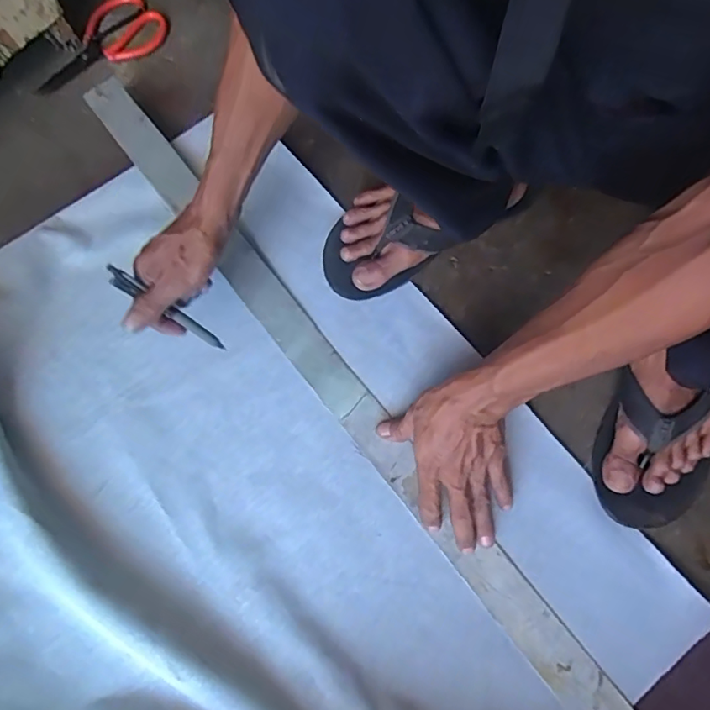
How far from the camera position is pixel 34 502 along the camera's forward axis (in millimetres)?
530

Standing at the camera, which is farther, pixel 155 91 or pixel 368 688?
pixel 155 91

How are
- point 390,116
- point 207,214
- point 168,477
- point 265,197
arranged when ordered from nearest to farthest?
point 390,116
point 207,214
point 168,477
point 265,197

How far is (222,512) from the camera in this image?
1.810 ft

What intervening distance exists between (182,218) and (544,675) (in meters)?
0.541

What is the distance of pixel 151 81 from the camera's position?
72.0cm

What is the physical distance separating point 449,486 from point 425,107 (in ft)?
1.115

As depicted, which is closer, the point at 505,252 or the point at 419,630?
the point at 419,630

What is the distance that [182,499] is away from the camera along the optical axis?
0.555 m

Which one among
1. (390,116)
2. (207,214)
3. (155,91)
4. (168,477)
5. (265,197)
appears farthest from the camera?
(155,91)

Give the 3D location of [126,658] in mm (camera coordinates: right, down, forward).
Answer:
(-220, 293, 507)

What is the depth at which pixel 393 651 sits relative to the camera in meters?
0.507

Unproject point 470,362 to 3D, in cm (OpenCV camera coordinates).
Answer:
(12.9, 0.9, 60.3)

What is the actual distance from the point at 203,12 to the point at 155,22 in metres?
0.071

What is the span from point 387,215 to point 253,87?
216 mm

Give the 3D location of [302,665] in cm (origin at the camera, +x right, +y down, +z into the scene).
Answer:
(-4.9, 29.1, 49.4)

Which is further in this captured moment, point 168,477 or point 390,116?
point 168,477

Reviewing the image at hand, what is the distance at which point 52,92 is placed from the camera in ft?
2.308

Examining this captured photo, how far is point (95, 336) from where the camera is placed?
0.605 metres

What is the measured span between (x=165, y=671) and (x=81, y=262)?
44.4cm

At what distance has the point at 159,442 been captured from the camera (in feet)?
1.873

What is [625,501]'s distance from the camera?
21.52 inches

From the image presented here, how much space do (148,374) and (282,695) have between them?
1.151 ft
